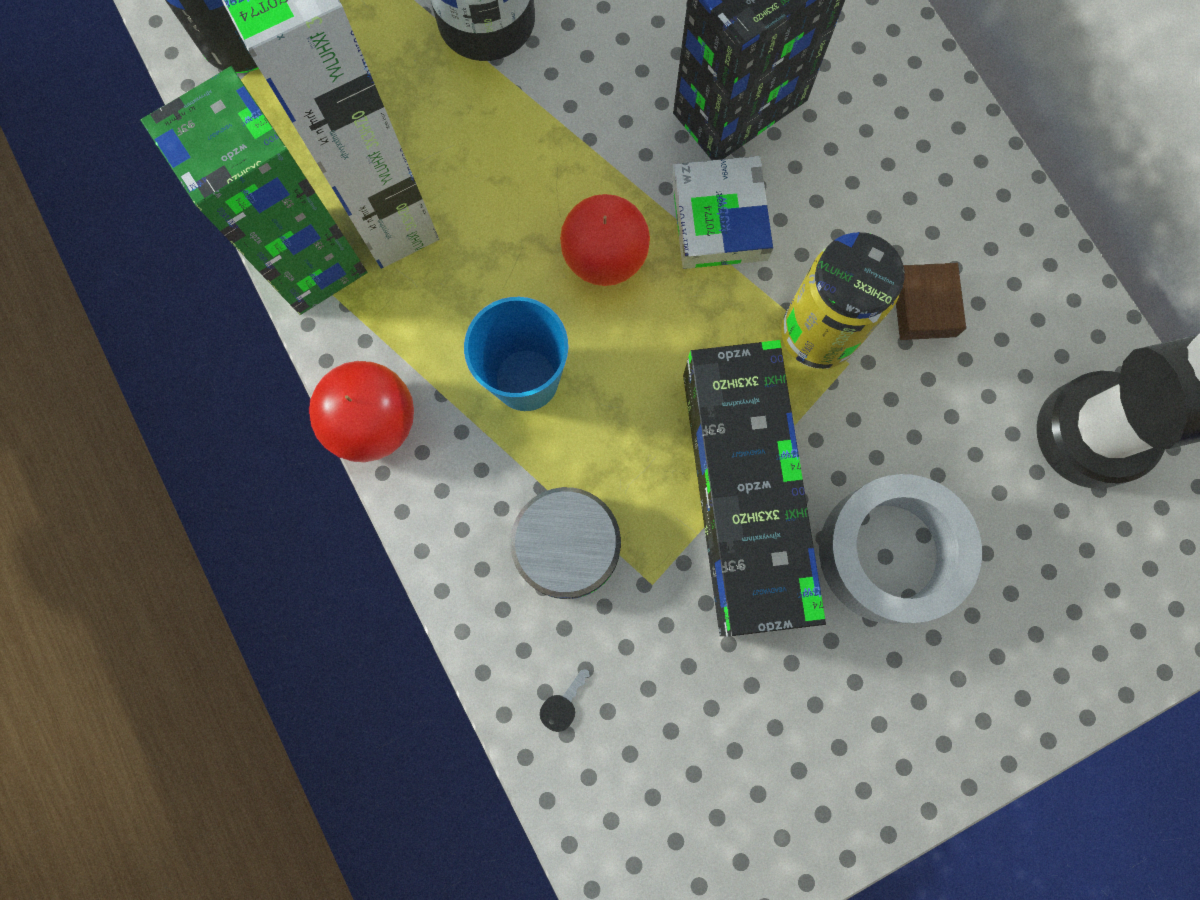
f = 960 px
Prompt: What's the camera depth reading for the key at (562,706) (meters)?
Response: approximately 0.739 m

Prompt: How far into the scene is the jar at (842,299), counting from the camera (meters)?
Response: approximately 0.661 m

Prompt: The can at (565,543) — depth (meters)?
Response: approximately 0.732 m

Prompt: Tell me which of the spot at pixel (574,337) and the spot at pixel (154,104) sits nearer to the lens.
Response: the spot at pixel (574,337)

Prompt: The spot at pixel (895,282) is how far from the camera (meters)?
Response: approximately 0.663 m

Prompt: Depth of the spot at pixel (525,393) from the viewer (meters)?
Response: approximately 0.696 m

